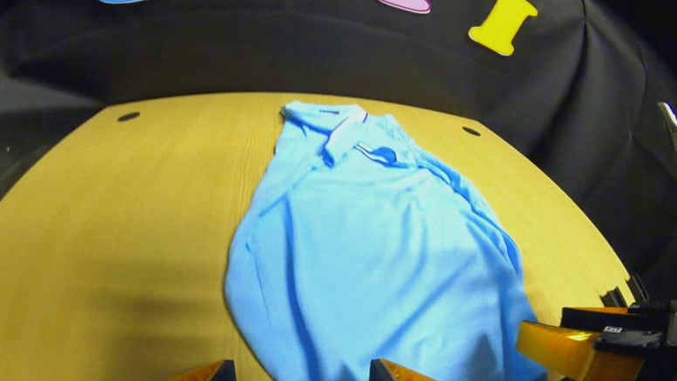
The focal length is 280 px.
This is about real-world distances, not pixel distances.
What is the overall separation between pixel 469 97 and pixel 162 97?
826 mm

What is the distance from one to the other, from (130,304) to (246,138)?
0.308m

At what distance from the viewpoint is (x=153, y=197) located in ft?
0.842

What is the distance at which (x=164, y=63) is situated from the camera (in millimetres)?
483

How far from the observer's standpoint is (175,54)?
476 millimetres

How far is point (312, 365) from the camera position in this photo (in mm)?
143

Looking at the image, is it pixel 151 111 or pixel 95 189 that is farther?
pixel 151 111

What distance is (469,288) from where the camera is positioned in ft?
0.722

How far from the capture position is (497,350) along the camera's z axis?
0.546 feet

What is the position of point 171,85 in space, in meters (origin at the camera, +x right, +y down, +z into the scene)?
(-0.376, -0.307, 0.542)

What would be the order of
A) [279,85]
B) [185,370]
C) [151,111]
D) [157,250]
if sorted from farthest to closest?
[279,85] > [151,111] > [157,250] > [185,370]

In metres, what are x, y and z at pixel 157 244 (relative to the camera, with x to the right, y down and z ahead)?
(-0.158, 0.047, 0.205)

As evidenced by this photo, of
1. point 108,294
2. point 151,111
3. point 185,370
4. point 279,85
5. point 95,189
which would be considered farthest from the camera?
point 279,85

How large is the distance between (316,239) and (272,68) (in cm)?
52.4

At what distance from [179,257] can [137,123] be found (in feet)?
1.332

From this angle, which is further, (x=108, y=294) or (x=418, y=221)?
(x=418, y=221)

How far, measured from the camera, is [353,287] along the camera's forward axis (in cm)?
20.4

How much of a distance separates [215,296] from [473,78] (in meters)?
0.841

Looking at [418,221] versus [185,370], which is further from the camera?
[418,221]

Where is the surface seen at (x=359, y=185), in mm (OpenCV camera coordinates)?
(25, -7, 326)

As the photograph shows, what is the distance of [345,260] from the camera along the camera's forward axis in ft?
0.741

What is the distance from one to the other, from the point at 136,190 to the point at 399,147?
375 mm

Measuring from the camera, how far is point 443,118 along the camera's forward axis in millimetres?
711
